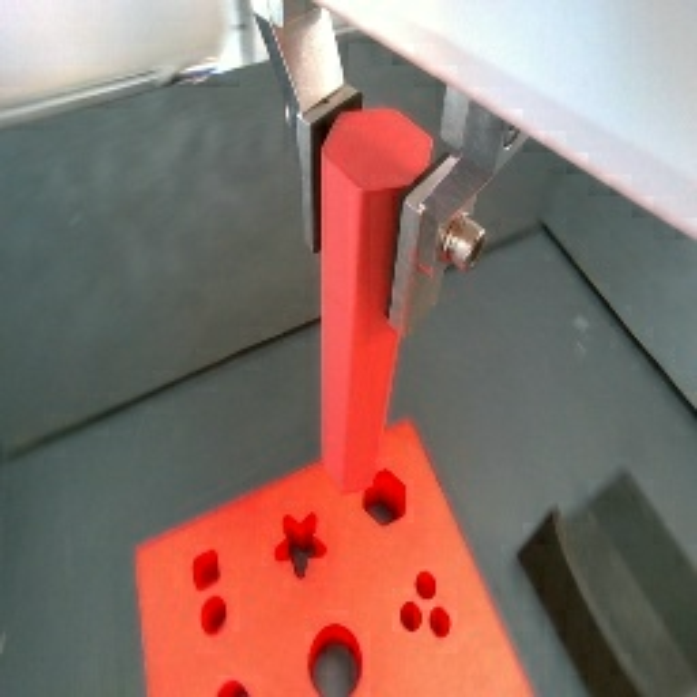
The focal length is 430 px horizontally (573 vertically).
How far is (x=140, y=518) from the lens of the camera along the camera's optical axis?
1.248 ft

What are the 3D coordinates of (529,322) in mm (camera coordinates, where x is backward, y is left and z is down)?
(-490, -218, -25)

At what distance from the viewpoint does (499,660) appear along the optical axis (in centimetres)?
28.7

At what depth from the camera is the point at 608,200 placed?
503 mm

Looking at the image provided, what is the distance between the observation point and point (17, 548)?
0.367 metres

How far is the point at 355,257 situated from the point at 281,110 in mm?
359

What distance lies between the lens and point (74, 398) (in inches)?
16.26

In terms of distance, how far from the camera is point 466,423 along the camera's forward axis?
1.407 feet

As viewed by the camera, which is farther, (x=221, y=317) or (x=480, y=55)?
(x=221, y=317)

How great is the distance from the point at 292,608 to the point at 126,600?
0.151 metres

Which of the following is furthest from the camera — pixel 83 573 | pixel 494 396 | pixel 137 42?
pixel 137 42

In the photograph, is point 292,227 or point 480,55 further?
point 292,227

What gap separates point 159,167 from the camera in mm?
413

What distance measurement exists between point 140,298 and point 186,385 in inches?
3.15

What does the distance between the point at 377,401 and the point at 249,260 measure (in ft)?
0.962

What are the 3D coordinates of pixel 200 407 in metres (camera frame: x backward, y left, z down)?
(-0.434, 0.143, 0.042)

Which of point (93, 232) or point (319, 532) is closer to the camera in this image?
point (319, 532)

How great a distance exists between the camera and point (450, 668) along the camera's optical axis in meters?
0.284

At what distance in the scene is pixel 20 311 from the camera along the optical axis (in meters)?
0.392

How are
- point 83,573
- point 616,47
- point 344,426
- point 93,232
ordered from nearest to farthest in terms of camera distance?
point 616,47
point 344,426
point 83,573
point 93,232

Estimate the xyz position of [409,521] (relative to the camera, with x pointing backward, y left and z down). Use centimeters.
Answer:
(-33.1, -5.4, 9.9)

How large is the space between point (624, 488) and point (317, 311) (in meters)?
0.318

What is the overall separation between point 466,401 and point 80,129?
422 mm
